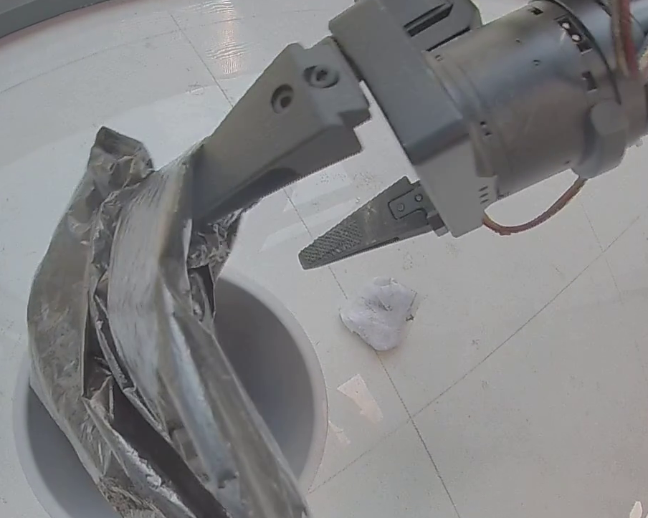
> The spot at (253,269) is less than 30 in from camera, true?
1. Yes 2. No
1
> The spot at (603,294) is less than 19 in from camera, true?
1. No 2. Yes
1
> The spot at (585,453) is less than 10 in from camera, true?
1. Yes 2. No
2
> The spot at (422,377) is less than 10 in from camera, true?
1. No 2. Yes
1
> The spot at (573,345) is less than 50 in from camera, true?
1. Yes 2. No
1
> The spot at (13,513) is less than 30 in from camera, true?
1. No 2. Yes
2
